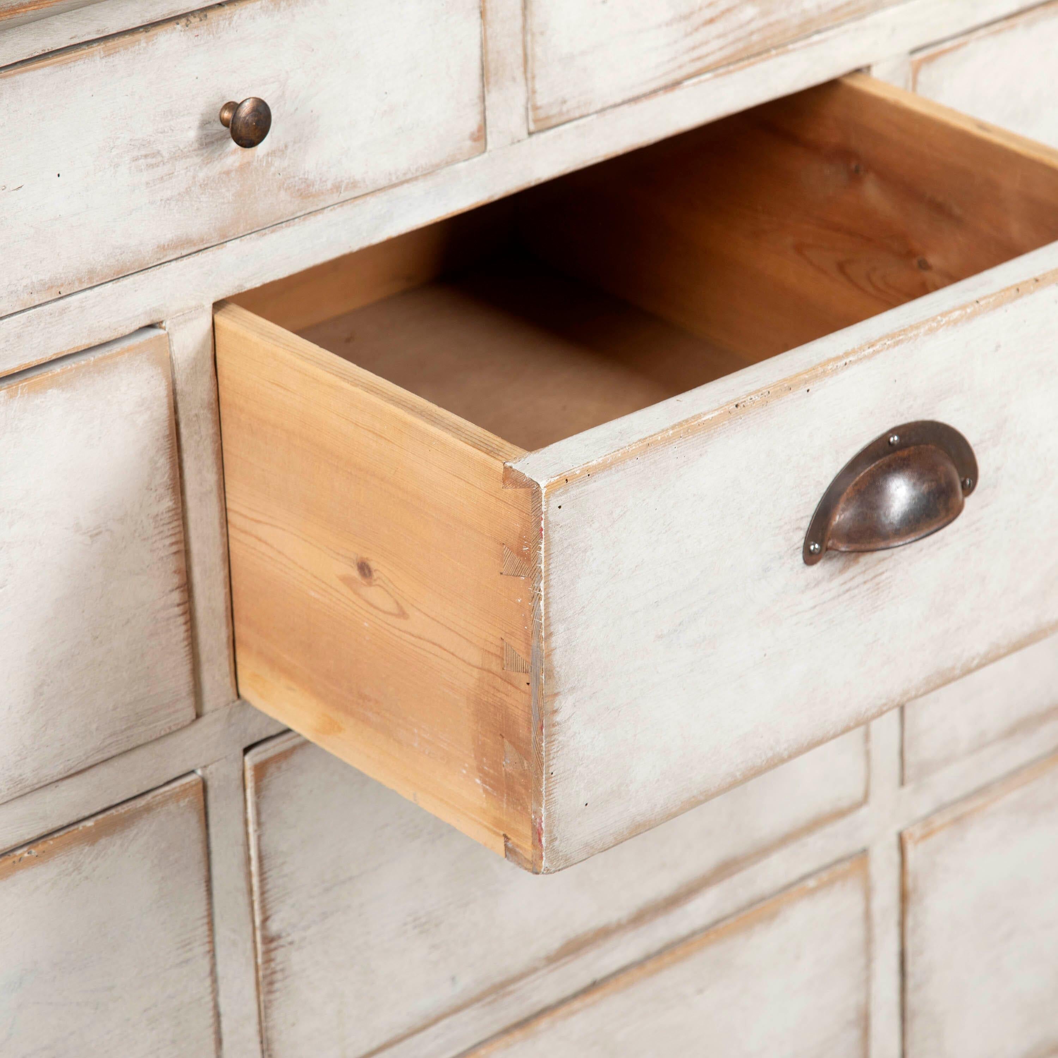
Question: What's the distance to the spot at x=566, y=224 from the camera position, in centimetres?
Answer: About 152.1 cm.

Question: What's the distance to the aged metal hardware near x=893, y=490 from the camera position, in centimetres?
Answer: About 111.0 cm.

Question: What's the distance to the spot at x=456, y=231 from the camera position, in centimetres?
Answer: About 152.0 cm.

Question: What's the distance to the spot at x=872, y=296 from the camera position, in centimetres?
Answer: About 137.2 cm.

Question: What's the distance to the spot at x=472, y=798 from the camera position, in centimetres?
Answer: About 109.5 cm.

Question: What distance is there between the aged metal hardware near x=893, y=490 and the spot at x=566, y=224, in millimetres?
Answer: About 460 mm.

